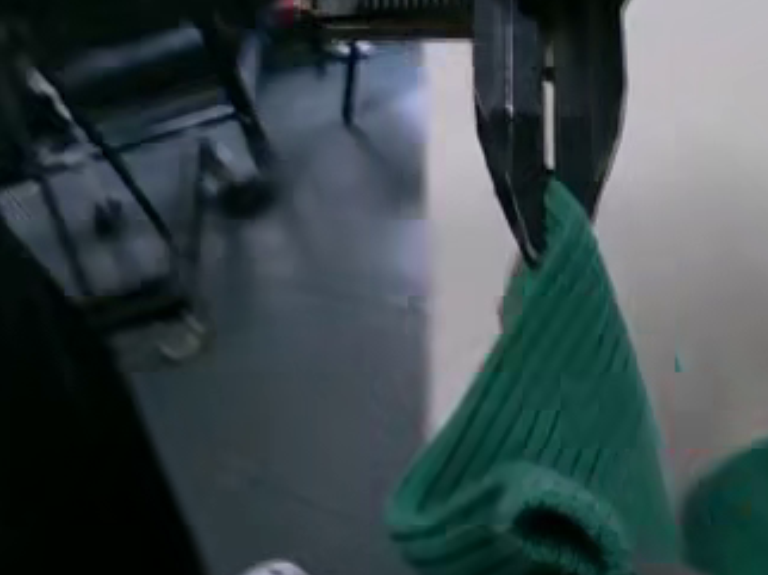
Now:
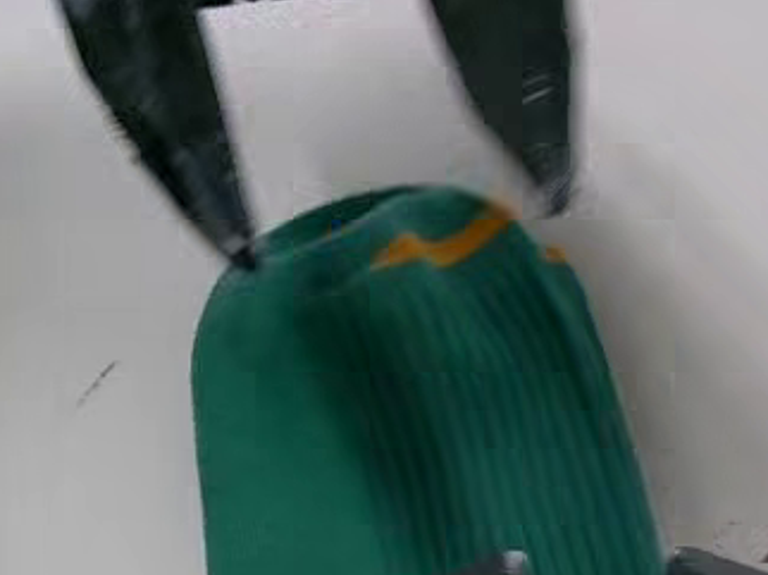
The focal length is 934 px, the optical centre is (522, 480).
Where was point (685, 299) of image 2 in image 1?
out of view
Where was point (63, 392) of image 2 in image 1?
hidden
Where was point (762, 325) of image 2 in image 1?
out of view
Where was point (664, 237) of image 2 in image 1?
out of view
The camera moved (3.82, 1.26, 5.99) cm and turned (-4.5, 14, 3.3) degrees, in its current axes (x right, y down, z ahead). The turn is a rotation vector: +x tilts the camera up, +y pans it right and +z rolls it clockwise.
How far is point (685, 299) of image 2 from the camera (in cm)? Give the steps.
In image 1: out of view, so can't triangulate
Estimated depth ≈ 19.9 cm
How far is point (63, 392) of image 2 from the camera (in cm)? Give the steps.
In image 1: hidden, so can't triangulate
Estimated depth ≈ 20.3 cm
